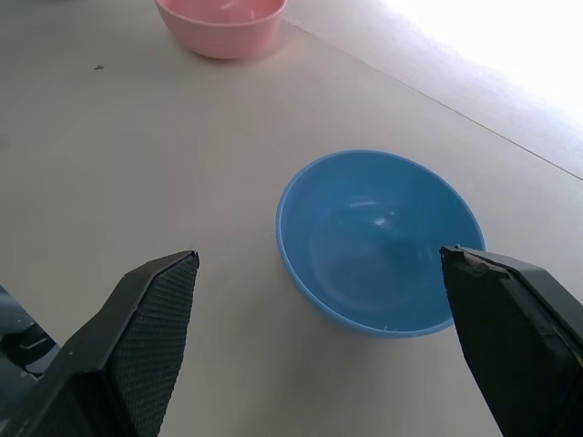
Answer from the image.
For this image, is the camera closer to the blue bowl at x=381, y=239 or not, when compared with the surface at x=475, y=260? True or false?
false

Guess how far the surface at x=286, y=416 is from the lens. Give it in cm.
approx. 19.5 cm

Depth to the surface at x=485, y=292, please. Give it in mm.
approx. 78 mm

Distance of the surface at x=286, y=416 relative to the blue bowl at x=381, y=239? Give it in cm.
approx. 12.9 cm

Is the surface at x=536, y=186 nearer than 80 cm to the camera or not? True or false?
true

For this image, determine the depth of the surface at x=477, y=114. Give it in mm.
approx. 370 mm

